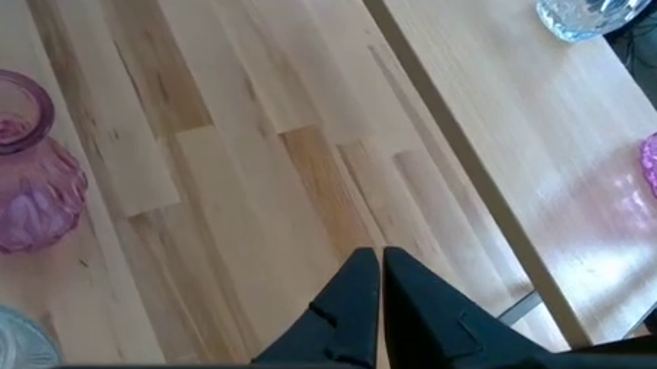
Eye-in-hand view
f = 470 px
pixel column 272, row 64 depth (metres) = 0.392
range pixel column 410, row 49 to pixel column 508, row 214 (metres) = 0.097
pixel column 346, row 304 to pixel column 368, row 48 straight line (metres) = 0.406
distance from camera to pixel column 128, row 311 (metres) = 0.266
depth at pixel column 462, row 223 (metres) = 0.405
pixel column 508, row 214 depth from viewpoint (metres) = 0.220
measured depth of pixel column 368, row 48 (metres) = 0.451
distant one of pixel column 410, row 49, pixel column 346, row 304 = pixel column 410, row 49
